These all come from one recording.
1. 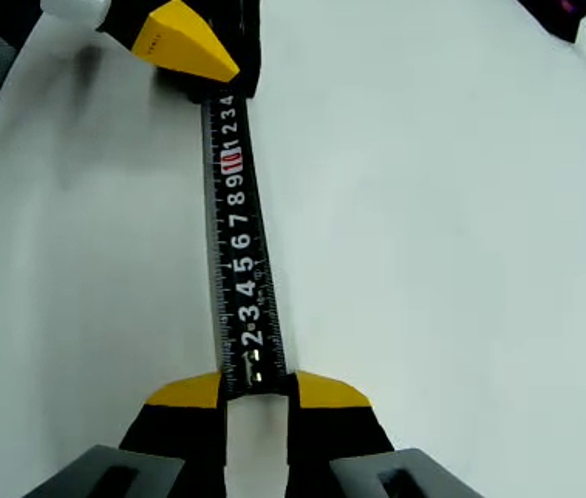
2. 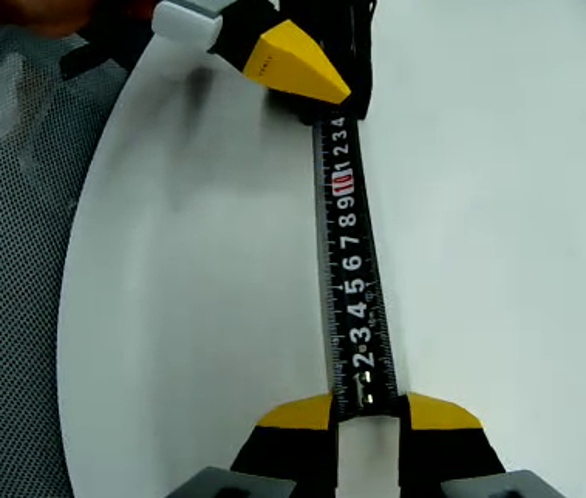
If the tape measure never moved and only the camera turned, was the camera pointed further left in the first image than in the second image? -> No.
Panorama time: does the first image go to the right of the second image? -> Yes.
